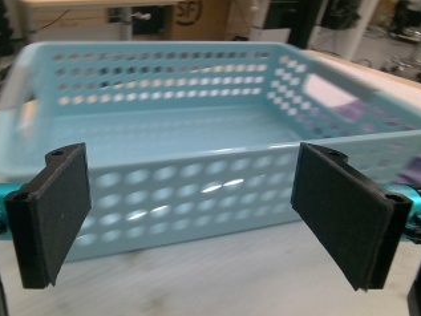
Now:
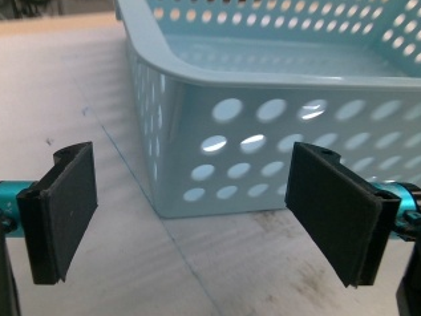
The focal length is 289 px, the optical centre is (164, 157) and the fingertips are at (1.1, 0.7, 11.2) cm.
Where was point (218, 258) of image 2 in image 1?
[84, 291]
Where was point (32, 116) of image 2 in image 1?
out of view
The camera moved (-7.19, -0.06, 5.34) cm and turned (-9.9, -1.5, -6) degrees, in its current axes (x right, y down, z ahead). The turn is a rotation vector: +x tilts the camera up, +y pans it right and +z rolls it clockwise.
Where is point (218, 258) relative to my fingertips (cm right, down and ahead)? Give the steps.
Match in image 1: (84, 291)
Lens distortion: small
Without the rotation = (84, 291) rotated by (9.9, 1.5, 6) degrees = (86, 226)
Shift in x = 86 − 218 = -132 px
Pixels from centre = 86 − 164 = -78 px
Depth = (focal length × move right − pixels from centre × move ahead) / shift = (289 × (-7.19) − (-78) × 5.34) / (-132) = (-2077.91 − (-416.52)) / (-132) = -1661.39 / (-132) = 12.6 cm
Right of the camera = (x − centre x) × depth / focal length = (218 − 164) × 12.6 / 289 = 2.4 cm
Down from the camera = (y − centre y) × depth / focal length = (258 − 157) × 12.6 / 289 = 4.4 cm
From the fingertips = (right, down, depth) − fingertips = (2.4, 4.4, 12.6) − (1.1, 0.7, 11.2) = (1.3, 3.7, 1.4) cm
Would closing now pinch that exact spot? no
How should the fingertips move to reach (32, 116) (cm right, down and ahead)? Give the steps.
Match in image 1: out of view, so can't triangulate
Depth ≈ 17.6 cm
Right of the camera = (x − centre x) × depth / focal length = (32 − 164) × 17.6 / 289 = -8.0 cm
Down from the camera = (y − centre y) × depth / focal length = (116 − 157) × 17.6 / 289 = -2.5 cm
From the fingertips = (right, down, depth) − fingertips = (-8.0, -2.5, 17.6) − (1.1, 0.7, 11.2) = (-9.1, -3.2, 6.4) cm
Would closing now pinch that exact spot? no
